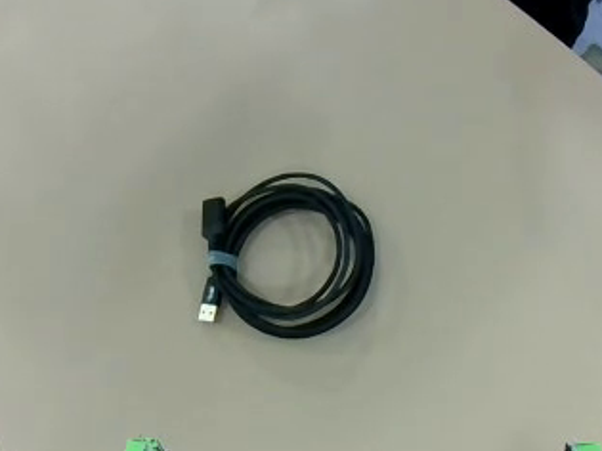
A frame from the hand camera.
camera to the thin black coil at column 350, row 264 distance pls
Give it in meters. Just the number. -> 0.525
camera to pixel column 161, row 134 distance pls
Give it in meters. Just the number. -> 0.570
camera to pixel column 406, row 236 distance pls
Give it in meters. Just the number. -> 0.542
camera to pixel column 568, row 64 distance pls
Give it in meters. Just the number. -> 0.610
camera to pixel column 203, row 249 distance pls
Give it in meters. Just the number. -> 0.534
